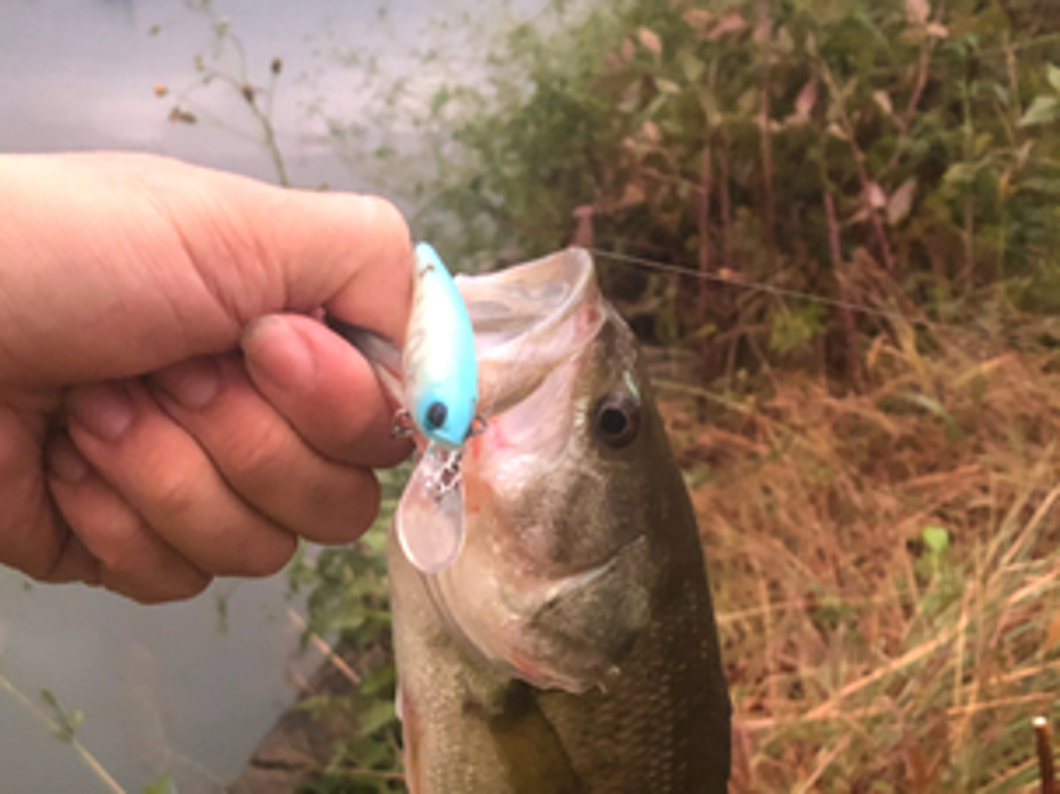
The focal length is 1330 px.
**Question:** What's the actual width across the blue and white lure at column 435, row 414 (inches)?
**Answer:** 0.7 in

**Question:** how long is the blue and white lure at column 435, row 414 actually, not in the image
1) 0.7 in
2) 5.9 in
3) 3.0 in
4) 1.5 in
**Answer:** 3

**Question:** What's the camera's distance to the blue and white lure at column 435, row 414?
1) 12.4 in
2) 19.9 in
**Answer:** 1

